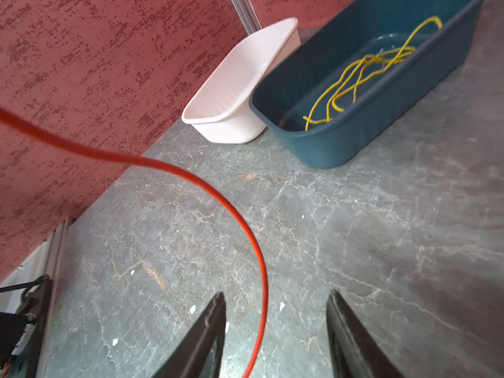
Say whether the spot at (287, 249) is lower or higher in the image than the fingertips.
higher
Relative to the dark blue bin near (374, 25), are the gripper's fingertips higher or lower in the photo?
lower
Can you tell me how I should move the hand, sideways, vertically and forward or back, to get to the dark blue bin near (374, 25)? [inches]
5.9in right, 5.5in up and 12.1in forward
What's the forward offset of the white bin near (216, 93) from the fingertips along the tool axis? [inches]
~15.7in
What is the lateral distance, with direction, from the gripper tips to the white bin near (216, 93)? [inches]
4.2in left
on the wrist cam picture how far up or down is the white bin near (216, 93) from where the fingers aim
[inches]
1.8in up
